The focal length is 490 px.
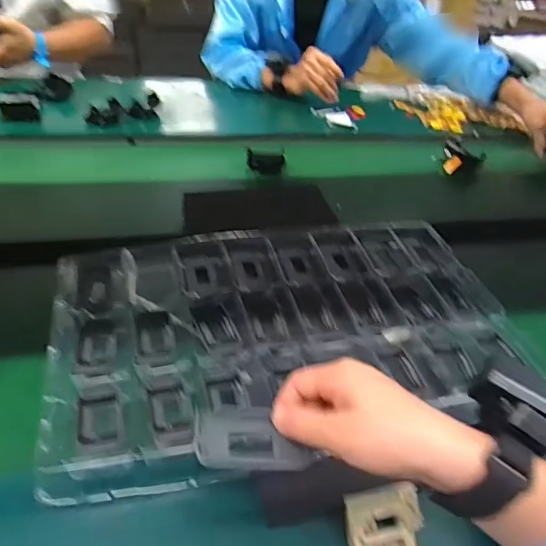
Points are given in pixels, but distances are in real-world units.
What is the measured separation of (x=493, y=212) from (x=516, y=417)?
0.937 m

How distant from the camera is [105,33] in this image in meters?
1.271

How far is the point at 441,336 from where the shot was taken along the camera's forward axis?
58.5 cm

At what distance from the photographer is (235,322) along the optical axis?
0.552m

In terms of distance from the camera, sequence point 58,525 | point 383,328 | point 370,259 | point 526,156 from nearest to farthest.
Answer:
point 58,525 → point 383,328 → point 370,259 → point 526,156

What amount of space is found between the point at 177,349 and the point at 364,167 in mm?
777

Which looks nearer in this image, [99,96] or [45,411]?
[45,411]

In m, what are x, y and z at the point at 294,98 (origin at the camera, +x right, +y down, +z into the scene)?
(0.053, -0.440, 1.243)

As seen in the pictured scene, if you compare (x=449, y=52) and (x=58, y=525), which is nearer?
(x=58, y=525)

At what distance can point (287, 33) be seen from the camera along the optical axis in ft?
4.198

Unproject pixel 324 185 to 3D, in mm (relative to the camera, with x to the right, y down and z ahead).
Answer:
(124, -212, 1201)

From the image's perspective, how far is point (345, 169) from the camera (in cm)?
116.0

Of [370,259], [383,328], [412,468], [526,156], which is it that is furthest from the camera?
[526,156]

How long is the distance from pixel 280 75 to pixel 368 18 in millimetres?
318

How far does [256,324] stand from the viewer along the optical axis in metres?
0.554

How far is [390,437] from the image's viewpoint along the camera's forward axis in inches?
11.38

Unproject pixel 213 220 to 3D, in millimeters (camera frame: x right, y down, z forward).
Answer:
(-116, -103, 962)

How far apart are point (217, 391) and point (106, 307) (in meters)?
0.180

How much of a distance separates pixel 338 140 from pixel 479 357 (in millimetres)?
702

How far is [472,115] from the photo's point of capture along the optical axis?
126.6cm

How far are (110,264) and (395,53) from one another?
1.049m

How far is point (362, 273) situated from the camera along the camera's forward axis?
64.3 cm

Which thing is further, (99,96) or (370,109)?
(370,109)
